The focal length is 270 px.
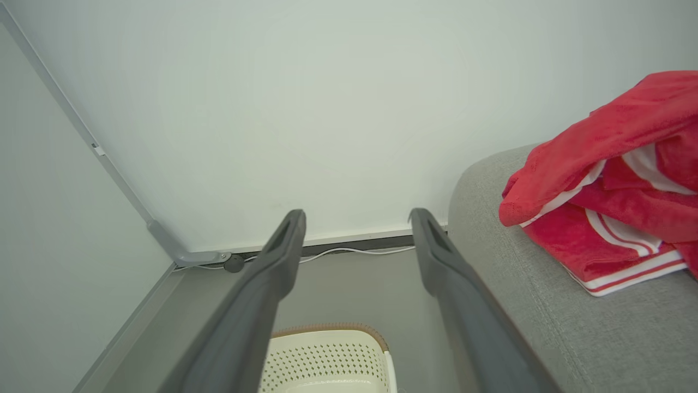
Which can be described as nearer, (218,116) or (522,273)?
(522,273)

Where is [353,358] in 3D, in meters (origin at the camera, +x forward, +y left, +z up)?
(0.461, -0.008, -0.278)

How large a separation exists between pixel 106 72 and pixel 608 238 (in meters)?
0.86

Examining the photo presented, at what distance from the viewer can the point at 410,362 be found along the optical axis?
490 mm

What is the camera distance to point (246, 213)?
72.9cm

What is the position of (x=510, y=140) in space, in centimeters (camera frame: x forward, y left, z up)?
(54.7, -32.9, 11.4)

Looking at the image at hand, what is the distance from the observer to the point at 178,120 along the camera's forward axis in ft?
1.96

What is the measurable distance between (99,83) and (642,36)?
1.04m

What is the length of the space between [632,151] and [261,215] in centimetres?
70.3

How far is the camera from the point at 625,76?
1.484 ft

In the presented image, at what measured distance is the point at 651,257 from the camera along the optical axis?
0.630ft

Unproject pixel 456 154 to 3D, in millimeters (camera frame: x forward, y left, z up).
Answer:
(579, -231, 91)

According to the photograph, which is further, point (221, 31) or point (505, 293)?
point (221, 31)

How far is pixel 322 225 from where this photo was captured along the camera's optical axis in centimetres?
72.7

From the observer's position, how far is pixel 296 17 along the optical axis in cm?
47.1

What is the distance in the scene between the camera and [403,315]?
568 millimetres

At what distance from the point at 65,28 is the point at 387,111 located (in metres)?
0.68

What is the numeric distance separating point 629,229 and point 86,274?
90.8 centimetres

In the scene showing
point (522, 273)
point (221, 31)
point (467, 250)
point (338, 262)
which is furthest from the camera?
point (338, 262)

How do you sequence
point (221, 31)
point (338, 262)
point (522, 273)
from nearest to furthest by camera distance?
point (522, 273) < point (221, 31) < point (338, 262)

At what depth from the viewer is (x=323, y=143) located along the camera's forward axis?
59.8 cm

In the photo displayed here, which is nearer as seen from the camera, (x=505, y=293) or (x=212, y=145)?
(x=505, y=293)

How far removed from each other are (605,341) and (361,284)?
1.666 ft
